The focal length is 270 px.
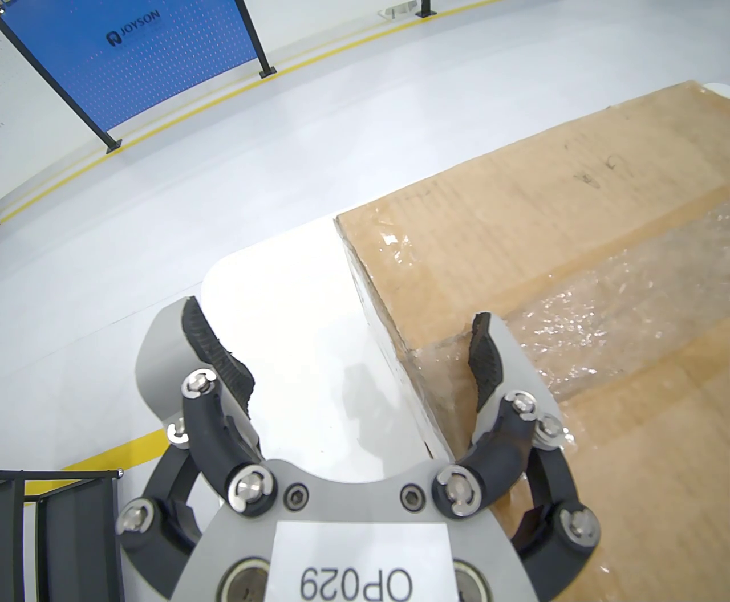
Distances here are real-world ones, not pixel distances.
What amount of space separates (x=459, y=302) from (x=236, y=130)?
2244 mm

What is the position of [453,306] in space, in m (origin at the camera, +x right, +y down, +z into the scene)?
(0.048, 0.000, 0.132)

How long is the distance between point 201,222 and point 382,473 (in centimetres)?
160.5

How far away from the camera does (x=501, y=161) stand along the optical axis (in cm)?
16.5

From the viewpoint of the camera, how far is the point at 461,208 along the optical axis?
155mm

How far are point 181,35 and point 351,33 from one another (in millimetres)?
1327

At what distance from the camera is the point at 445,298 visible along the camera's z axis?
13.4 cm

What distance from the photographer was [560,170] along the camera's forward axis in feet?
0.512

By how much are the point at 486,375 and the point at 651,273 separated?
4.17 inches

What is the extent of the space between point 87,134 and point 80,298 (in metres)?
1.658

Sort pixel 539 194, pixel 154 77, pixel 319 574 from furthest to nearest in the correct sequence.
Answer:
1. pixel 154 77
2. pixel 539 194
3. pixel 319 574

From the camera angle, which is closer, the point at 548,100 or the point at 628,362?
the point at 628,362

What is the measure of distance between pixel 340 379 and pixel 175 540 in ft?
0.739

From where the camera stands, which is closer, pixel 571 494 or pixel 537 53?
pixel 571 494

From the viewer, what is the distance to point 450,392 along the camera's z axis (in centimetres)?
11.6

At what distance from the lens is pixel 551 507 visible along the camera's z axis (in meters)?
0.064

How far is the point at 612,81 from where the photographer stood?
53.55 inches

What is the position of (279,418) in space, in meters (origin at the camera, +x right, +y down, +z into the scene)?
(-0.075, 0.113, 0.276)

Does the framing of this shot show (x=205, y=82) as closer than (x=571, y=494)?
No

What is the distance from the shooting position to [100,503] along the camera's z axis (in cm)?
83.4

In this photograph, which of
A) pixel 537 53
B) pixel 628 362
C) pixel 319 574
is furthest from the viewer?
pixel 537 53

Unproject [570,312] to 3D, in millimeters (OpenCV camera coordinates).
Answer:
(100, 2, 122)

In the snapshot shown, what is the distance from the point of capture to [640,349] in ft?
0.363
